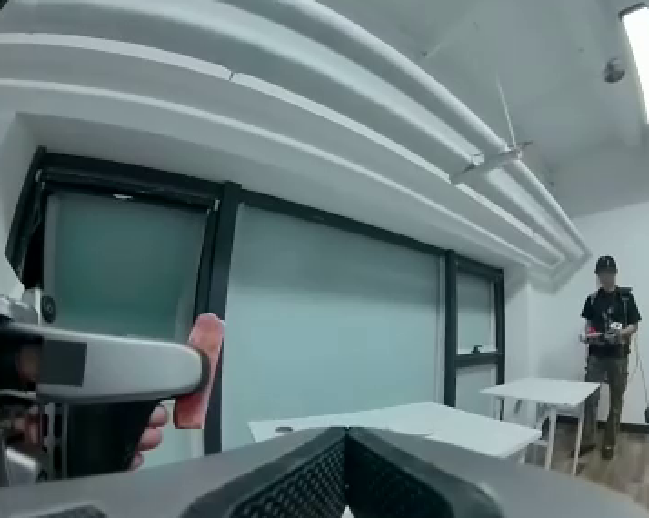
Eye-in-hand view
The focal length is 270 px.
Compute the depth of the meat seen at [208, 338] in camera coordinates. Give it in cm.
13.8 centimetres.
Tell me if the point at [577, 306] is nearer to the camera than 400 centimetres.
Yes.
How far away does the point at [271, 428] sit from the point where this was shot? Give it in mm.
847 millimetres.
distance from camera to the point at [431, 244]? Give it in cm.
199.8 centimetres.
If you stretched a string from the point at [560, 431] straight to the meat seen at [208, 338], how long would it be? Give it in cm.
363.8 centimetres.
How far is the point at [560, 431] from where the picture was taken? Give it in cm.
199.9 centimetres.
